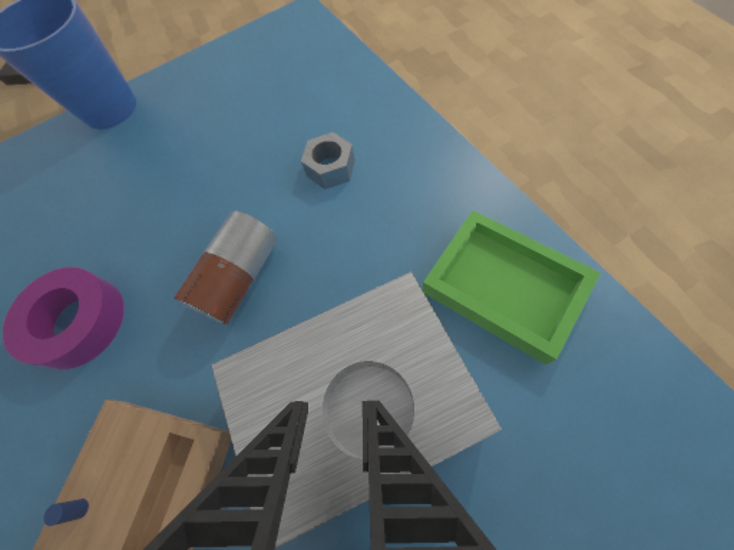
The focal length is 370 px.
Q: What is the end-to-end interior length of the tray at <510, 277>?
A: 0.065 m
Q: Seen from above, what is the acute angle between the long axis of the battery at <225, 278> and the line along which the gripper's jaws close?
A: 65 deg
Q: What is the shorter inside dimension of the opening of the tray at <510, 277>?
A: 0.044 m
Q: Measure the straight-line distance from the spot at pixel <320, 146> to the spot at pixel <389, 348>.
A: 0.158 m
